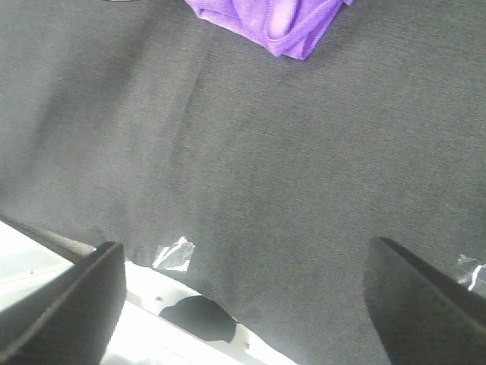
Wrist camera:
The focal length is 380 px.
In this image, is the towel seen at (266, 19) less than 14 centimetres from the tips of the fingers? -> No
